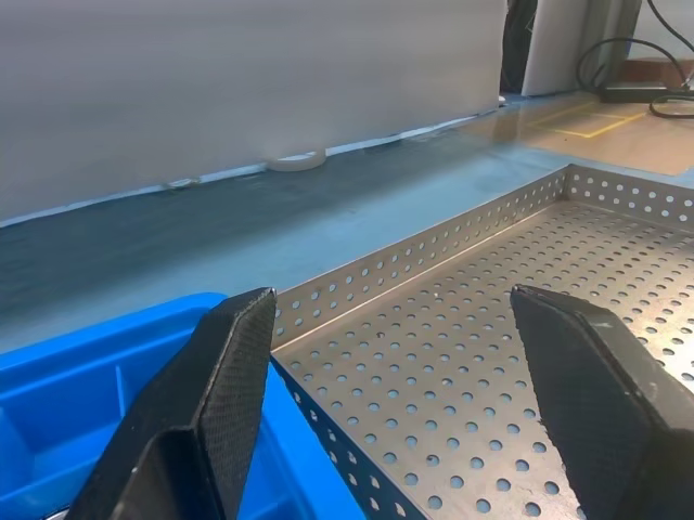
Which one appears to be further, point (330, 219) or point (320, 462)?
point (330, 219)

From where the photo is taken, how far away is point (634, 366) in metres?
0.066

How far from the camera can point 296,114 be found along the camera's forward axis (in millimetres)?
582

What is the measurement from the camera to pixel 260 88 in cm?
54.0

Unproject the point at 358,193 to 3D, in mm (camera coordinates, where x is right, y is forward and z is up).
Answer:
(15, 511, 84)

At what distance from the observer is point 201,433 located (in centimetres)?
6.0

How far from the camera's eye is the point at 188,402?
6.3 cm

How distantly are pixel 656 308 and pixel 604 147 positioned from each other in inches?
16.12

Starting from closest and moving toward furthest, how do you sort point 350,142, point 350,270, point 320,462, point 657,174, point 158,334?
point 320,462 < point 158,334 < point 350,270 < point 657,174 < point 350,142

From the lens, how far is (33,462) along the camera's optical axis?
0.659 ft

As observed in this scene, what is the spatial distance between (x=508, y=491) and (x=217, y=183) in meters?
0.490

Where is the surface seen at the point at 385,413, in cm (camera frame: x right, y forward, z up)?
(2.2, 22.9, -8.1)

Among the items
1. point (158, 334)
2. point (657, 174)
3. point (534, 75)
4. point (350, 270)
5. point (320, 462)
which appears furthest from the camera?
point (534, 75)

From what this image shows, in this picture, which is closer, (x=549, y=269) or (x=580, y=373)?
(x=580, y=373)

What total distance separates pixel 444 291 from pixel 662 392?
26.4 cm

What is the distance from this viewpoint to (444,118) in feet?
2.448

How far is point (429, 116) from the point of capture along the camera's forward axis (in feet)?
2.376

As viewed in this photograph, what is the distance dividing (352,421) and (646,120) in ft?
2.616

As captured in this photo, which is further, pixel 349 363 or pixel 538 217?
pixel 538 217

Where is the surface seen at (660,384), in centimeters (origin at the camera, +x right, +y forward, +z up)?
(4.8, 6.4, -1.8)

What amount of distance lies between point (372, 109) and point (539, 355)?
0.614 metres

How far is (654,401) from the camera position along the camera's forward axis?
0.200ft

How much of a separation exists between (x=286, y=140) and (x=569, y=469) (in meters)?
0.567
